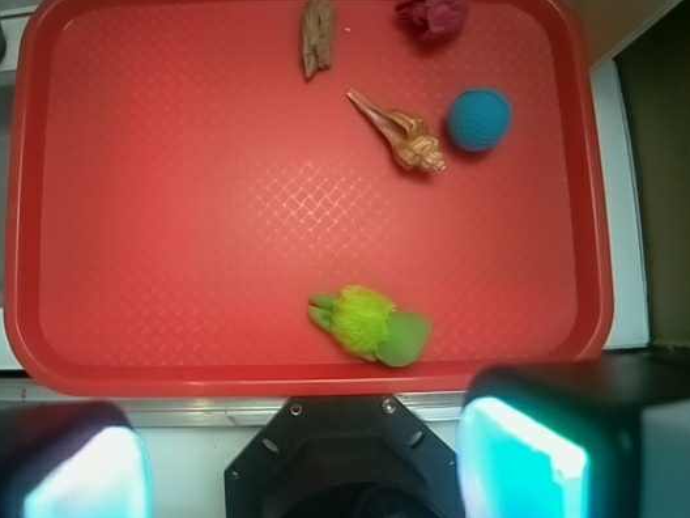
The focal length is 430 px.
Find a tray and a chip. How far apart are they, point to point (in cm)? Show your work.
Tray: pixel (173, 219), depth ≈ 29.1 cm
Chip: pixel (318, 34), depth ≈ 29.2 cm
Offset in the image plane ≈ 16.1 cm
Depth offset = 29.2 - 29.1 = 0.1 cm
Distance = √(offset in the image plane² + depth offset²) = √(16.1² + 0.1²) = 16.1 cm
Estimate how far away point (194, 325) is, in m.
0.285
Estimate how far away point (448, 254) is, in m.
0.290
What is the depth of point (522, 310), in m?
0.288
